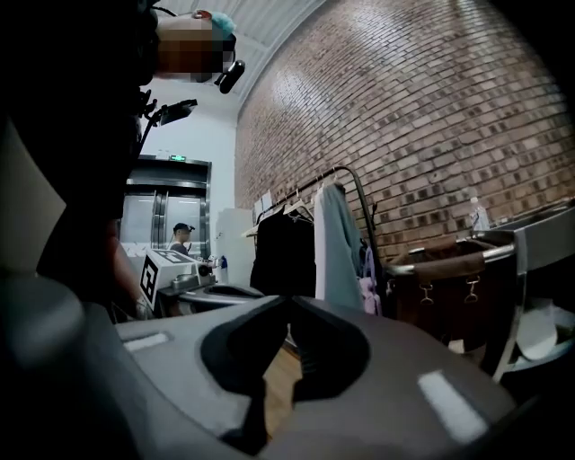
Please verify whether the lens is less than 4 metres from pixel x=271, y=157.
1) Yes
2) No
1
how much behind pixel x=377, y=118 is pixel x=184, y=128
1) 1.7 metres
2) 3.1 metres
1
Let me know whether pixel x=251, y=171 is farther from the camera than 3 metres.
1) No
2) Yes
1
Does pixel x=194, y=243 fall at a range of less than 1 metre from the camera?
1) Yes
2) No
2
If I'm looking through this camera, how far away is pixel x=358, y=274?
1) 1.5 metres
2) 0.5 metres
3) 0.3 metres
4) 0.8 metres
2
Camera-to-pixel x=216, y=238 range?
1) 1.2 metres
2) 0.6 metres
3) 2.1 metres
3
